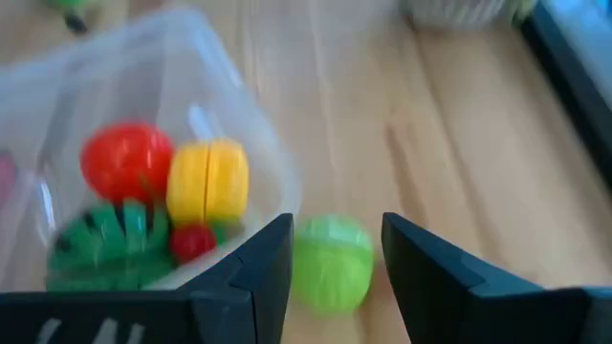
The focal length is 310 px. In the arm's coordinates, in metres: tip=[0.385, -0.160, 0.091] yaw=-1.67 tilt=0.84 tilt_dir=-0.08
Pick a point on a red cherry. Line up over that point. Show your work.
Red cherry: pixel (192, 240)
Going straight down, the gripper lands at: (333, 262)
Offset right in the image ≈ -0.073 m
Offset up in the image ≈ 0.010 m
Image right, in the arm's axes = (cos(yaw), sin(yaw)) = (cos(-1.67), sin(-1.67)) = (-0.099, -0.995)
Image up, in the arm's axes = (-sin(yaw), cos(yaw)) = (0.995, -0.099)
Move = offset right * image right + offset up * image up = -0.073 * (-0.099, -0.995) + 0.010 * (0.995, -0.099) = (0.017, 0.072) m
Target = tip + move = (0.385, -0.160) + (0.017, 0.072) = (0.402, -0.088) m
Distance to move = sqrt(0.017^2 + 0.072^2) = 0.074 m
Lined up already (within 0.02 m)? 0.074 >= 0.02, so no
